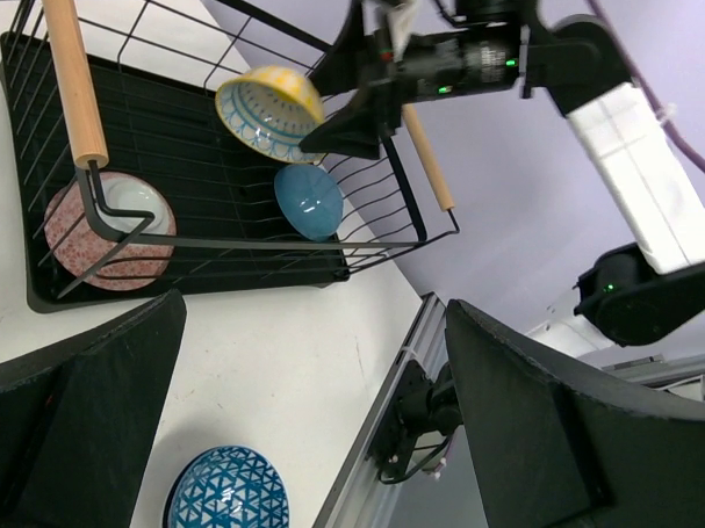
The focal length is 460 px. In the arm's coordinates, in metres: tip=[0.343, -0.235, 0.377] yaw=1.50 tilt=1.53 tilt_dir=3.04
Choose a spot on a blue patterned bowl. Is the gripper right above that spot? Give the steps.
Blue patterned bowl: at (229, 487)
Spot straight below the gripper: (33, 467)
Offset right in the image ≈ 0.168 m
Offset up in the image ≈ 0.002 m
Image right, in the arm's axes = (cos(yaw), sin(yaw)) = (cos(1.50), sin(1.50)) = (0.071, 0.997)
Image up, in the arm's axes = (-sin(yaw), cos(yaw)) = (-0.997, 0.071)
Move = offset right * image right + offset up * image up = 0.168 * (0.071, 0.997) + 0.002 * (-0.997, 0.071) = (0.010, 0.168) m
New position = tip + move = (0.343, -0.235) + (0.010, 0.168) = (0.353, -0.067) m
Length of the move = sqrt(0.010^2 + 0.168^2) = 0.168 m
Lined up (within 0.02 m)? 0.168 >= 0.02, so no
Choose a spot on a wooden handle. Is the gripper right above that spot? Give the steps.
Wooden handle: at (66, 41)
Spot straight below the gripper: (33, 467)
Offset right in the image ≈ -0.111 m, ignoring height (the point only appears right of the landing spot because of the viewpoint)
Offset up in the image ≈ 0.194 m
Image right, in the arm's axes = (cos(yaw), sin(yaw)) = (cos(1.50), sin(1.50)) = (0.071, 0.997)
Image up, in the arm's axes = (-sin(yaw), cos(yaw)) = (-0.997, 0.071)
Move = offset right * image right + offset up * image up = -0.111 * (0.071, 0.997) + 0.194 * (-0.997, 0.071) = (-0.201, -0.097) m
New position = tip + move = (0.343, -0.235) + (-0.201, -0.097) = (0.142, -0.332) m
Length of the move = sqrt((-0.201)^2 + (-0.097)^2) = 0.223 m
Lined up (within 0.02 m)? 0.223 >= 0.02, so no
